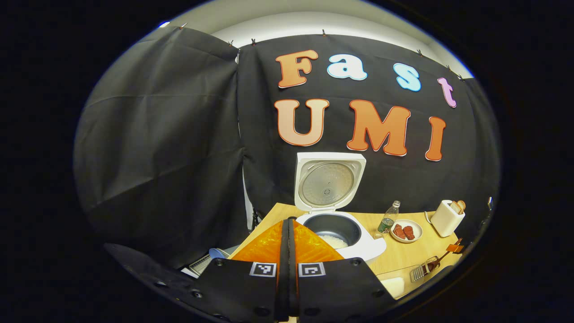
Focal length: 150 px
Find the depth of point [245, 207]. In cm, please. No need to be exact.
approximately 108 centimeters
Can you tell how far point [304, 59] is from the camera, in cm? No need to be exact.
approximately 65 centimeters
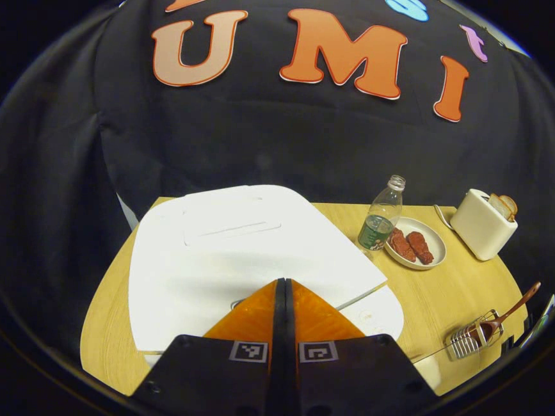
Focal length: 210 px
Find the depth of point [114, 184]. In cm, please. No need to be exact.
approximately 66 centimeters
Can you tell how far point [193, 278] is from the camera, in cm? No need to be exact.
approximately 17 centimeters
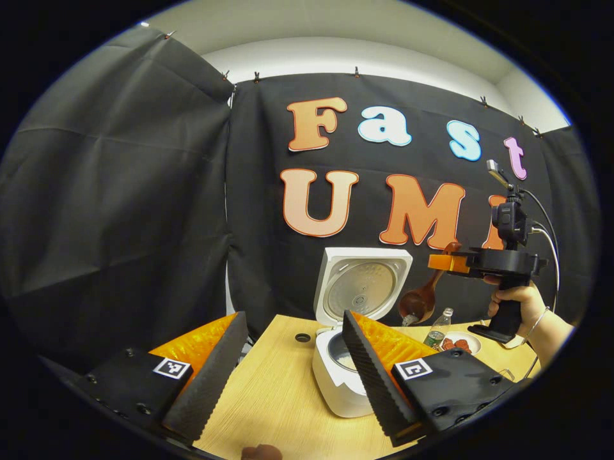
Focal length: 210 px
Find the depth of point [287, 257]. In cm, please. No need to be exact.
approximately 90 centimeters
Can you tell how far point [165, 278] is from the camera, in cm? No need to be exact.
approximately 56 centimeters
